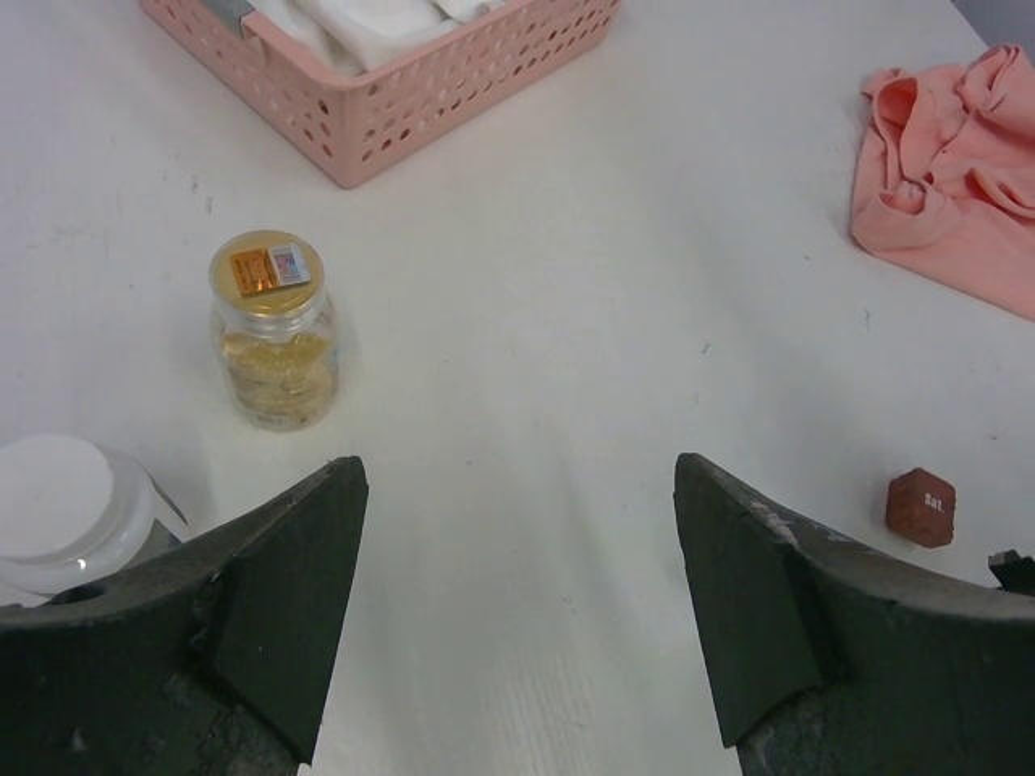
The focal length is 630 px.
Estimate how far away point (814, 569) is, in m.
0.080
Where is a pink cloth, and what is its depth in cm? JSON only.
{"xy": [943, 202], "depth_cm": 45.8}
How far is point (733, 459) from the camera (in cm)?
35.5
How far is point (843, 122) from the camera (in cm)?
53.1
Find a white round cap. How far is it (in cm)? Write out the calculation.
Location: (55, 477)
Endpoints: (56, 435), (56, 552)
Span in the image = 552 - 435 = 117 px
Real span: about 3.6 cm
Depth = focal length * real span / span in the image = 630 * 3.6 / 117 = 19.4 cm
